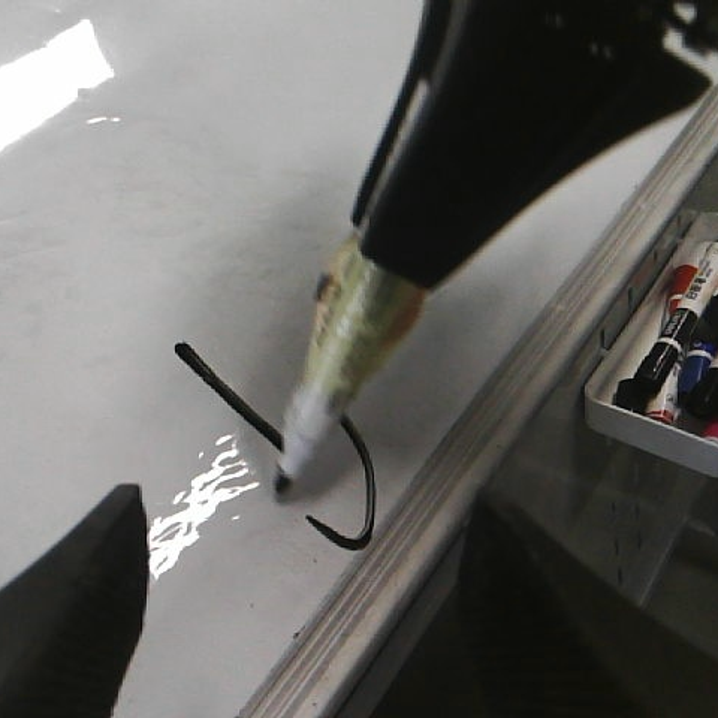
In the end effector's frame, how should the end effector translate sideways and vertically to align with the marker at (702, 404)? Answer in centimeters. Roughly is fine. right 22 cm, down 11 cm
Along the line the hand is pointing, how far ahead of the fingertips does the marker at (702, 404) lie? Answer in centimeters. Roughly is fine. 27 cm
